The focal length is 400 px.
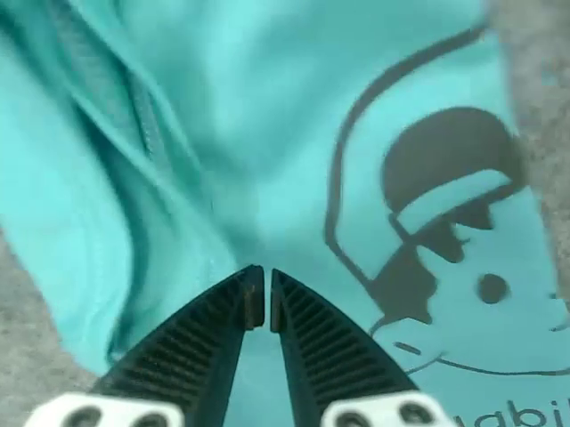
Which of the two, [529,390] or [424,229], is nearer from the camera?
[424,229]

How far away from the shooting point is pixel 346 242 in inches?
5.03

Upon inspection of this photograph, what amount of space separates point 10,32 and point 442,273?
143mm

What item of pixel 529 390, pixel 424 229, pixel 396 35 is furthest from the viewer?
pixel 529 390

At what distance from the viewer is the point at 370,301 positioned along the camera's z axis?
135 millimetres

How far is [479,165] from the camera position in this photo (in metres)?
0.114

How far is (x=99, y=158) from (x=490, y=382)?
0.498 ft

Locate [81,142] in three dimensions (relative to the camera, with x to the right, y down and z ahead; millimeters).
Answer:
(-63, -21, 120)

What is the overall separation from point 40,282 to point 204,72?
9.5 cm

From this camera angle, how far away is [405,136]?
0.112 metres

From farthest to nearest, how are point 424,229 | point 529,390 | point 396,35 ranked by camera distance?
point 529,390 > point 424,229 > point 396,35

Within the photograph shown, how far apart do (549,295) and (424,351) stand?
1.78 inches

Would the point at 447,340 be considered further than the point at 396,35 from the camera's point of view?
Yes

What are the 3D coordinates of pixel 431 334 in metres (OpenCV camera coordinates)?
(0.047, 0.041, 0.138)

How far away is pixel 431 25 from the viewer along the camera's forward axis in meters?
0.100

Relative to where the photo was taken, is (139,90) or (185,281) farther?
(185,281)

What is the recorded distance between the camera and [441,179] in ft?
0.382

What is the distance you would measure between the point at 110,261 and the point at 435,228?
0.347 ft

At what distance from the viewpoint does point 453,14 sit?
99mm

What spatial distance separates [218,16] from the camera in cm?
10.2

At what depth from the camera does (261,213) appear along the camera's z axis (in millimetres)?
127

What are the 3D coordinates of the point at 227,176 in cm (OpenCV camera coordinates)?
(-2.0, -1.1, 12.3)
